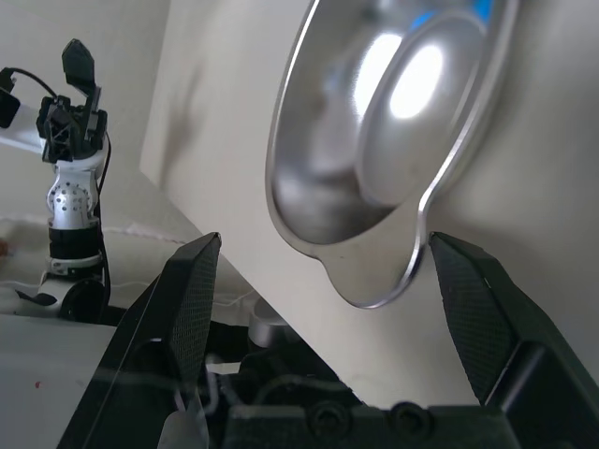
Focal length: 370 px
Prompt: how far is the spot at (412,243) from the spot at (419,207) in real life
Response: 10 mm

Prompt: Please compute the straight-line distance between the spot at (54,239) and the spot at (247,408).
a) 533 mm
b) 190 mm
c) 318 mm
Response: a

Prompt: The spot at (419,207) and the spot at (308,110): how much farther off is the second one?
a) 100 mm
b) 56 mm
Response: a

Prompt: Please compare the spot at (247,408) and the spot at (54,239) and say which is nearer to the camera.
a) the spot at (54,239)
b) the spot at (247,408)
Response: b

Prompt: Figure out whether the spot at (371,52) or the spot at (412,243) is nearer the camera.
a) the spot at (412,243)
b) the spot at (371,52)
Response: a

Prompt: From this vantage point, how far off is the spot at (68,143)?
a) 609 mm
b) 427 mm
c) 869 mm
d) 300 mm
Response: b

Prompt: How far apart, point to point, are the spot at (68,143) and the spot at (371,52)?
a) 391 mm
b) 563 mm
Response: a

